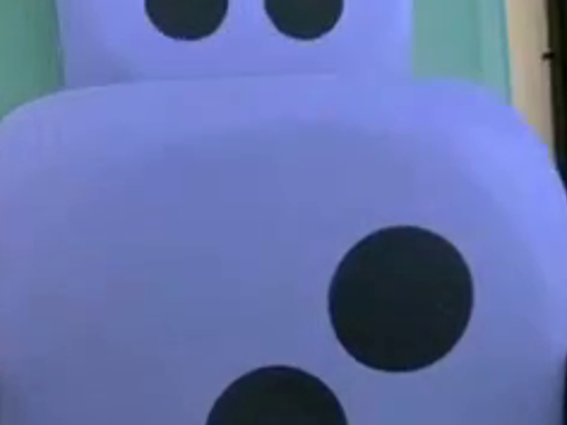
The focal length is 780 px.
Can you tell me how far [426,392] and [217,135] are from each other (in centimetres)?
3.9

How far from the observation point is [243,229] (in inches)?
3.55

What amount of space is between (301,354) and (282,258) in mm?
11

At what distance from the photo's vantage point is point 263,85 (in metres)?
0.093

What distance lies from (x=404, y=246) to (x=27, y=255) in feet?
0.142

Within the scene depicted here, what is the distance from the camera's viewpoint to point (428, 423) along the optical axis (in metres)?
0.095

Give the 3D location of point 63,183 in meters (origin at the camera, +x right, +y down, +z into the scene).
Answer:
(-0.025, -0.003, 0.087)

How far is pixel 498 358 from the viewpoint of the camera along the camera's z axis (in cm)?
9.6

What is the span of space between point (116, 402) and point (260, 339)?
0.059 feet

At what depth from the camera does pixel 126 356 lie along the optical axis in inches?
3.49

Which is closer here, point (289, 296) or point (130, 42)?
point (289, 296)

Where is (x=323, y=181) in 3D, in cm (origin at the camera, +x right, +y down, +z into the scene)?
(0.4, -0.4, 9.1)

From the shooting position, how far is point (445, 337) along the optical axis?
0.094 meters

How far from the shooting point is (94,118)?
0.089 m

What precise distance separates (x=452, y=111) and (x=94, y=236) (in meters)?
0.044

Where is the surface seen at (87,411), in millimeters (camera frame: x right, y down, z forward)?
(-23, 23, 89)

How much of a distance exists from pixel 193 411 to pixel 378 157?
3.6cm

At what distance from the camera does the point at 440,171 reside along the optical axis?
0.306 feet

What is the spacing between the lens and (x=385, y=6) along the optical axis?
0.586 feet

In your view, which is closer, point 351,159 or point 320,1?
point 351,159
